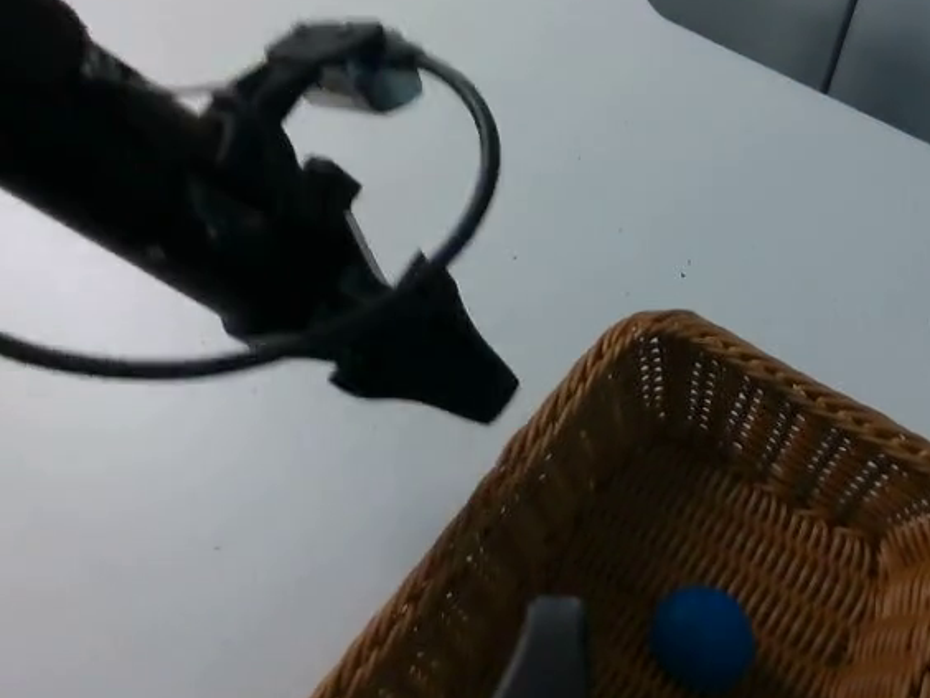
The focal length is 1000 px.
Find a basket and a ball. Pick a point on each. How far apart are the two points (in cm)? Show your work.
Basket: at (924, 471), depth: about 45.3 cm
Ball: at (703, 636), depth: about 43.4 cm
Gap across the image: about 12.4 cm
Depth gap = 45.3 - 43.4 = 1.9 cm
Straight-line distance = sqrt(gap across the image^2 + depth gap^2) = sqrt(12.4^2 + 1.9^2) = 12.5 cm
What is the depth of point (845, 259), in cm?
59.9
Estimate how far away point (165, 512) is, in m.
0.52
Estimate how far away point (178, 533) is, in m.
0.51
